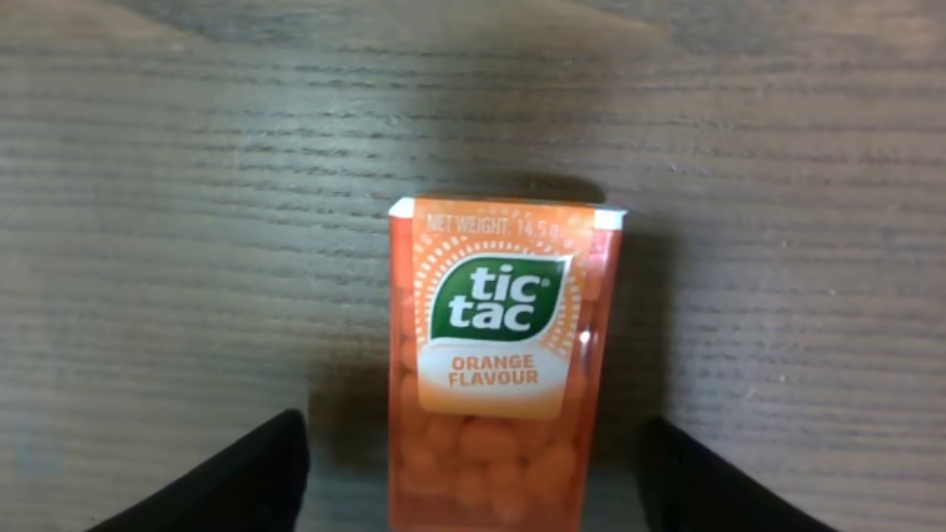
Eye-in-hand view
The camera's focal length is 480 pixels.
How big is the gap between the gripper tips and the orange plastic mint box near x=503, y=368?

2.6 cm

